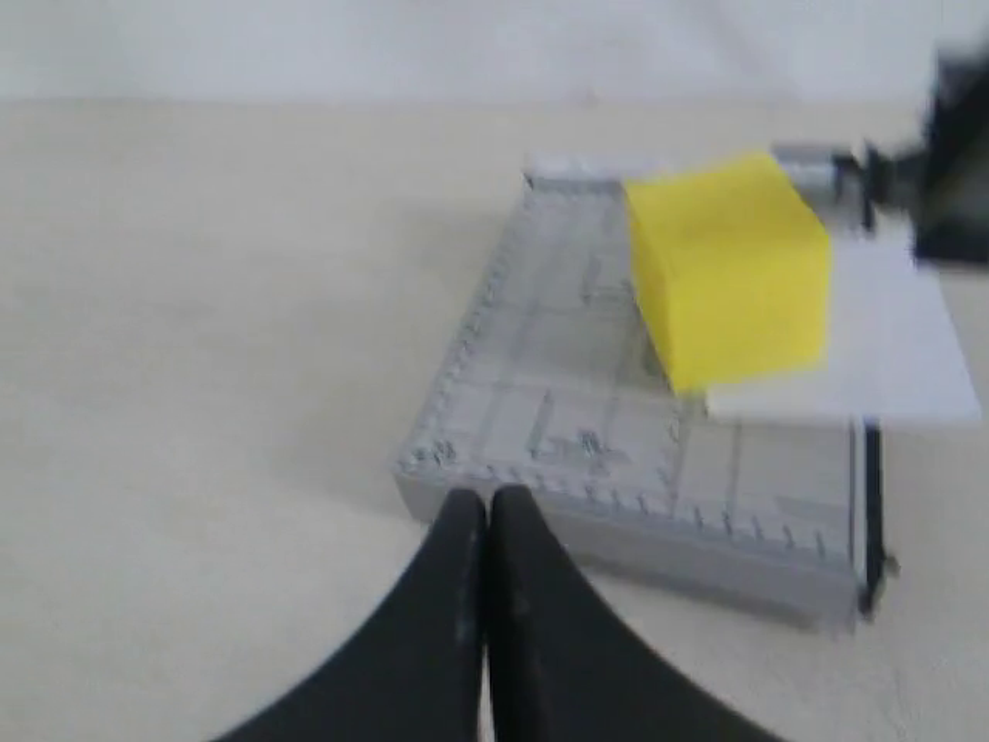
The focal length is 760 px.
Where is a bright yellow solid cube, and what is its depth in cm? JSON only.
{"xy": [730, 246], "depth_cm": 28.1}
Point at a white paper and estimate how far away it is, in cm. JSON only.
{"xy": [893, 370], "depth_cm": 30.6}
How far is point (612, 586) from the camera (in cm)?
30.5
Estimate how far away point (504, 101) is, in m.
0.607
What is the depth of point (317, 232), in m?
0.532
